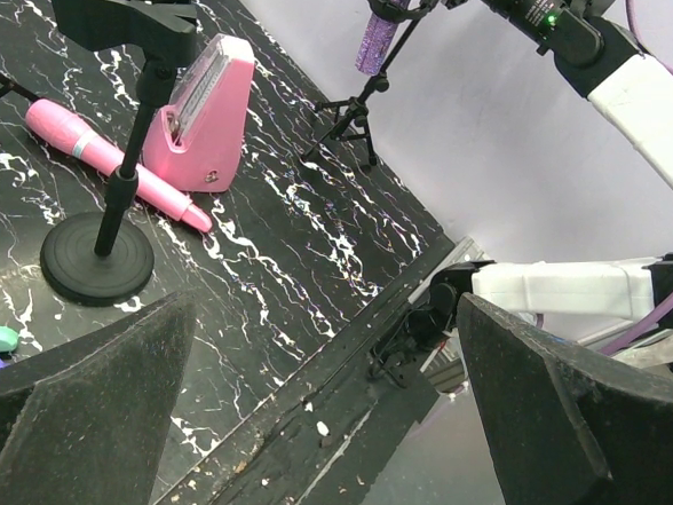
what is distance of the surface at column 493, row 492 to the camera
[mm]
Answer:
598
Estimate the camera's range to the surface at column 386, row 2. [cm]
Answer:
54.5
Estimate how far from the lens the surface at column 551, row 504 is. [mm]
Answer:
89
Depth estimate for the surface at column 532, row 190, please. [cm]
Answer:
77.5
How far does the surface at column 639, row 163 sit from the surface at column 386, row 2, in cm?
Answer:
44.6
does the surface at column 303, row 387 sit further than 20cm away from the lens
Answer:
Yes.
